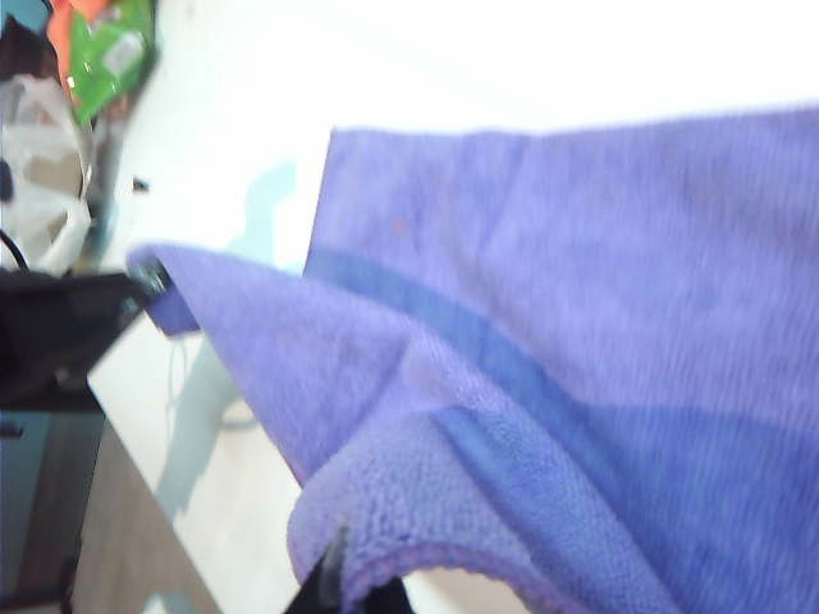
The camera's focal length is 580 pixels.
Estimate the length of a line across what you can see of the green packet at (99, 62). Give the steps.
Physical span ≈ 8.8 cm
Edges: (71, 62), (149, 62)
Apparent span = 149 - 71 = 78 px
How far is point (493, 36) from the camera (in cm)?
24.9
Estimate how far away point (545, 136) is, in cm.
22.2
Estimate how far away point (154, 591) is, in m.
2.256
